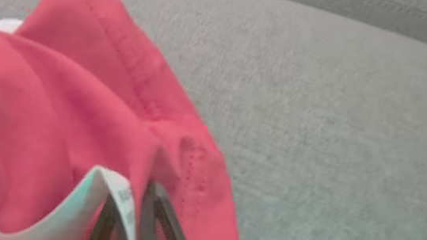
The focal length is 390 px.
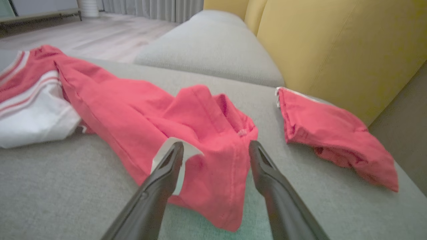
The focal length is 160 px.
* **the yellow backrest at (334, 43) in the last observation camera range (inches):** 17
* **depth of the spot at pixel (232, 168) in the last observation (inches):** 5
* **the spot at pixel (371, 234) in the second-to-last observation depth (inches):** 6
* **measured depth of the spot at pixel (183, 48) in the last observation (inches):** 23
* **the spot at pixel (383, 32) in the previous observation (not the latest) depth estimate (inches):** 11
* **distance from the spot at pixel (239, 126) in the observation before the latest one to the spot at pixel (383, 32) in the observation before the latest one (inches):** 6
